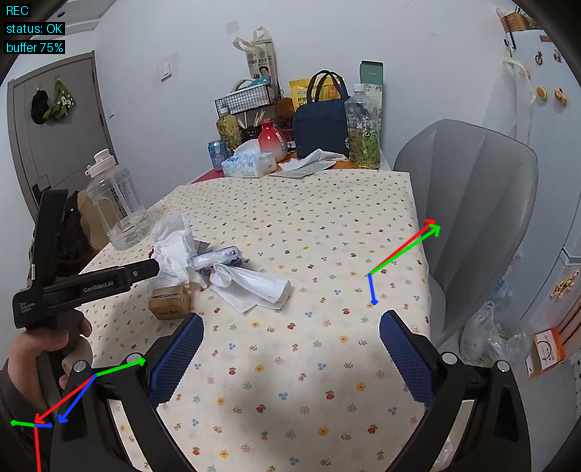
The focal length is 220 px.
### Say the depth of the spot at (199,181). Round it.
Roughly 28 inches from the viewpoint.

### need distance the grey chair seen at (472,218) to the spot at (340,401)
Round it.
Somewhere around 21 inches.

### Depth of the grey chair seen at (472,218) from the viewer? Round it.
Roughly 16 inches from the viewpoint.

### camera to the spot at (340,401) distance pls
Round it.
Close to 6 inches.

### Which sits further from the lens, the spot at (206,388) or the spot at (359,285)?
The spot at (359,285) is the more distant one.

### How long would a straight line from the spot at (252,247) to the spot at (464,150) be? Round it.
Somewhere around 24 inches.

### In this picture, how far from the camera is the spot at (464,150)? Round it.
Looks like 17 inches.

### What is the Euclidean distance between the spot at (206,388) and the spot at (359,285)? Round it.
approx 8 inches

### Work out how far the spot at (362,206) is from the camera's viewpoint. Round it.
Looks like 15 inches.

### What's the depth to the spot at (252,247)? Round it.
It's 13 inches away.

